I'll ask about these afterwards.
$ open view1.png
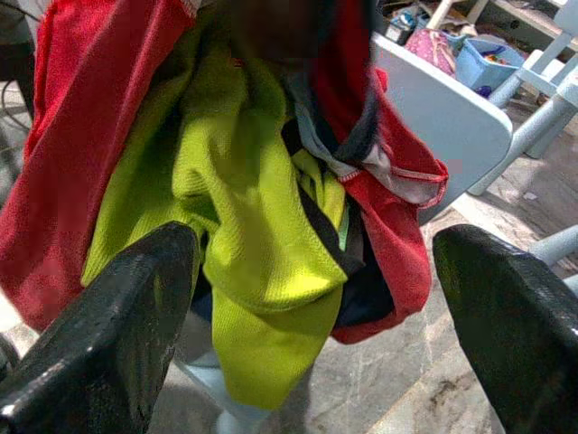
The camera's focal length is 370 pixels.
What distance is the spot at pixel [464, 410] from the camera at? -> Around 808 mm.
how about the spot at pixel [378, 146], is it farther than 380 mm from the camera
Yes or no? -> No.
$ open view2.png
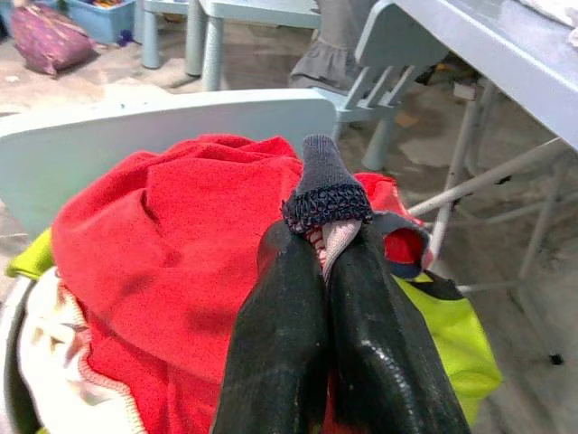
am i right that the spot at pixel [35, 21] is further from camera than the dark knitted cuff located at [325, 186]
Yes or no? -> Yes.
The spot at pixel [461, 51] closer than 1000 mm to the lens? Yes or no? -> Yes.
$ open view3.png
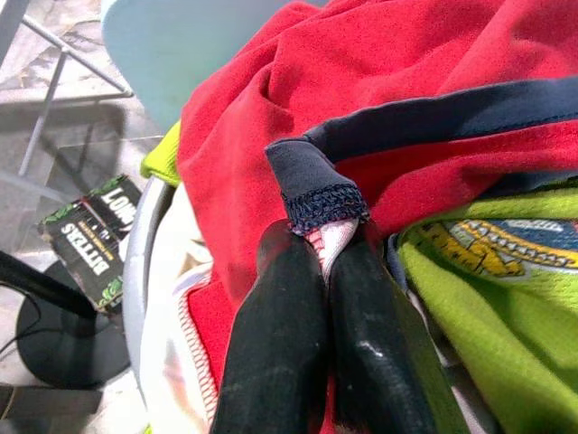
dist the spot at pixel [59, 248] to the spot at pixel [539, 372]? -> Around 739 mm.
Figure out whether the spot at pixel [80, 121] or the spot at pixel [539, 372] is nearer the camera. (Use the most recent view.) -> The spot at pixel [539, 372].
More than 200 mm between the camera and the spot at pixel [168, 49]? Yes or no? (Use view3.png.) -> Yes.
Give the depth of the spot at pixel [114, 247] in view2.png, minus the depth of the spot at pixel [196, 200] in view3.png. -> 64 mm.
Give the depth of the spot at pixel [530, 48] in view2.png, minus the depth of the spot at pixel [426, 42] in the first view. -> -1046 mm.
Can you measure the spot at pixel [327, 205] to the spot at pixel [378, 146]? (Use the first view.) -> Around 49 mm.
